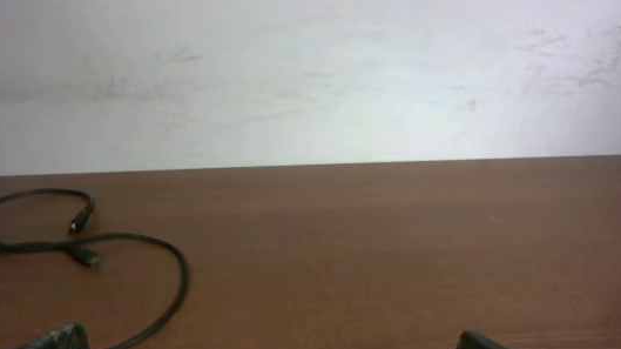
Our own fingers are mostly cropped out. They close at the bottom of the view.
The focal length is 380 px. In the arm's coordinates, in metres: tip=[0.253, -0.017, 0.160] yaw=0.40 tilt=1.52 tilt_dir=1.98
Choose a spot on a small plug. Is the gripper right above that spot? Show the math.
Small plug: pixel (83, 256)
Where the gripper would land: below the picture
Error right in the picture ≈ -0.208 m
Error up in the picture ≈ 0.260 m
Picture right, in the arm's axes = (cos(yaw), sin(yaw)) = (cos(0.40), sin(0.40)) = (0.921, 0.389)
Picture up, in the arm's axes = (-sin(yaw), cos(yaw)) = (-0.389, 0.921)
Move = error right × picture right + error up × picture up = -0.208 × (0.921, 0.389) + 0.260 × (-0.389, 0.921) = (-0.293, 0.159) m
Goal = tip + move = (0.253, -0.017) + (-0.293, 0.159) = (-0.040, 0.142) m
Distance to move = √((-0.293)² + 0.159²) = 0.333 m
Lined up (within 0.02 m)? 0.333 ≥ 0.02, so no
